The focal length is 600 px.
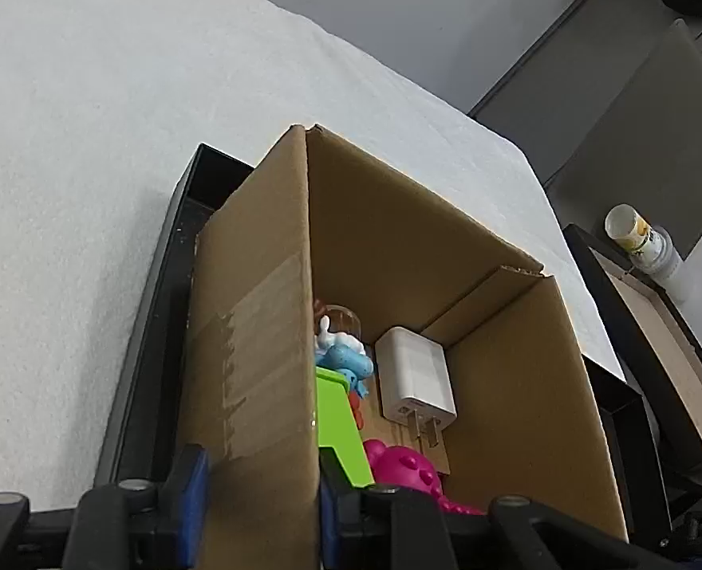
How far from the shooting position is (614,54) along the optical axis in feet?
4.53

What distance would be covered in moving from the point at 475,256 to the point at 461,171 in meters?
0.36

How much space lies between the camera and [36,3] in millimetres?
356

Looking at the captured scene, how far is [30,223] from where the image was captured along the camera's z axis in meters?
0.24

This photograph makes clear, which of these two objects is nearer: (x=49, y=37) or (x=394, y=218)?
(x=394, y=218)

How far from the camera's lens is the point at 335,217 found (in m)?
0.25

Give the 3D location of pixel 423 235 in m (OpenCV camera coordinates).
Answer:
(0.033, -0.022, 0.264)

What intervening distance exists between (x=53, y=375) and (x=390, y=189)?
0.15 meters

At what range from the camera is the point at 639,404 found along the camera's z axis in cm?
47.0

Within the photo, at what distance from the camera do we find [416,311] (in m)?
0.30

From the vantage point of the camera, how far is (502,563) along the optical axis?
83 mm

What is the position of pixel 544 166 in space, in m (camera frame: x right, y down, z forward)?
(0.492, -0.299, 1.428)

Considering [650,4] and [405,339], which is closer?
[405,339]

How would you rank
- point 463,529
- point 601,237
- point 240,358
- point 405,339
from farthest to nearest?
point 601,237 → point 405,339 → point 240,358 → point 463,529

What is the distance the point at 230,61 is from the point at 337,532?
1.448 feet

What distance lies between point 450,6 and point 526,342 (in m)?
1.51

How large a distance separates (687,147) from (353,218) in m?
0.91

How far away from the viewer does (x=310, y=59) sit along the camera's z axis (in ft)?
1.86

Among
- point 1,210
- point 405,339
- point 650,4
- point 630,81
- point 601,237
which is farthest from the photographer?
point 650,4

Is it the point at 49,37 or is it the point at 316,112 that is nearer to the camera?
the point at 49,37

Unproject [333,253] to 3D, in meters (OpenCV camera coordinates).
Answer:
(-0.008, -0.014, 0.269)

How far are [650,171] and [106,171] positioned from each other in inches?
35.23

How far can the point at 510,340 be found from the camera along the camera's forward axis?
0.962 ft
